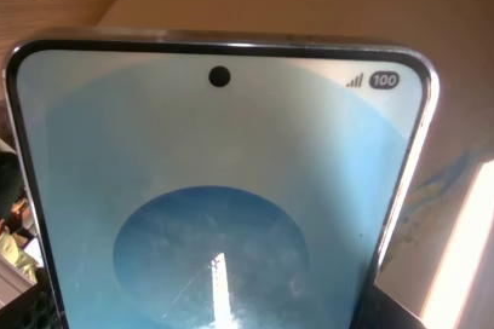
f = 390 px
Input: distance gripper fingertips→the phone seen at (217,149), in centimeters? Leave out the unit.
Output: 4.3
